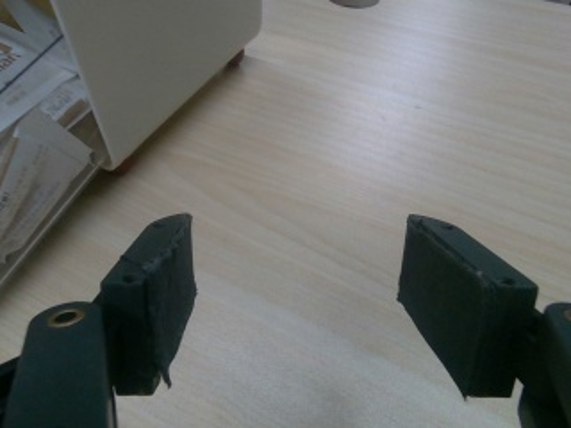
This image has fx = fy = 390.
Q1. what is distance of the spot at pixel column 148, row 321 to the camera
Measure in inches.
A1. About 2.7 in

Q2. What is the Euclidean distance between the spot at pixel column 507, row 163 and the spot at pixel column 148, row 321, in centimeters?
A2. About 22.7 cm

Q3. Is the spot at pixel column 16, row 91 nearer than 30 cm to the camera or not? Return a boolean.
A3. True

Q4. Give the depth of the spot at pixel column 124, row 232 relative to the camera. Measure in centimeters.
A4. About 17.9 cm

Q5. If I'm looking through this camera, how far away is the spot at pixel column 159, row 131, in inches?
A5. About 8.9 in

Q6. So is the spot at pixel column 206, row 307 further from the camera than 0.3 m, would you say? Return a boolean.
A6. False

